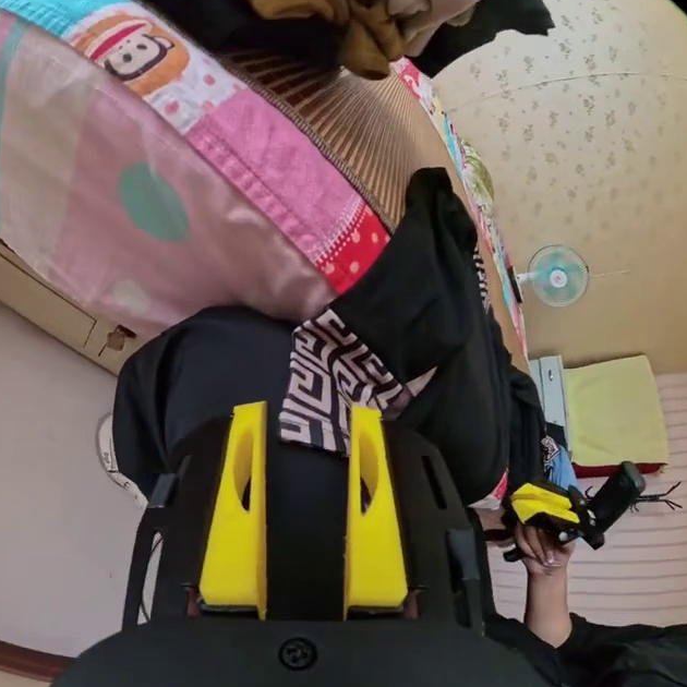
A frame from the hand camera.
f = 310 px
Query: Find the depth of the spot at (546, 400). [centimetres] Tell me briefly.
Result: Maybe 216.5 cm.
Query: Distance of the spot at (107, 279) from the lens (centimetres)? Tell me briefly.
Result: Roughly 24.4 cm from the viewpoint.
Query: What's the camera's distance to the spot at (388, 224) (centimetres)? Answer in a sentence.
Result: It's 24.4 cm away.
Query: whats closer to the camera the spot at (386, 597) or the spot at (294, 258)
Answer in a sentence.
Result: The spot at (386, 597) is closest.
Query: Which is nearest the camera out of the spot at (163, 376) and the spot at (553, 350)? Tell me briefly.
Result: Looks like the spot at (163, 376).
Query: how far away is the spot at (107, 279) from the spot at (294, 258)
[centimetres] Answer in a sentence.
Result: It's about 19.7 cm.
